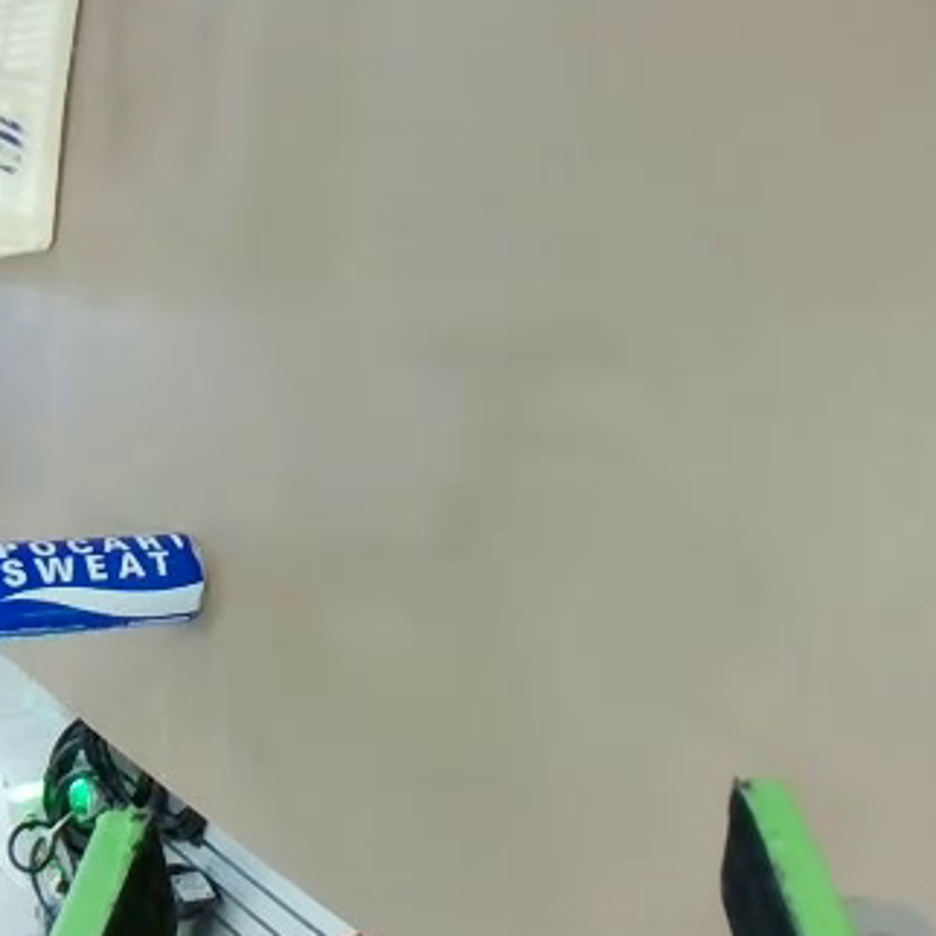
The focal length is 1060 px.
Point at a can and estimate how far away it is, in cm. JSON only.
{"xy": [138, 579], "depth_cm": 52.3}
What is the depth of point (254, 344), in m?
0.524
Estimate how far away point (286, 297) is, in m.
0.501
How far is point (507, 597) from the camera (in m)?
0.381
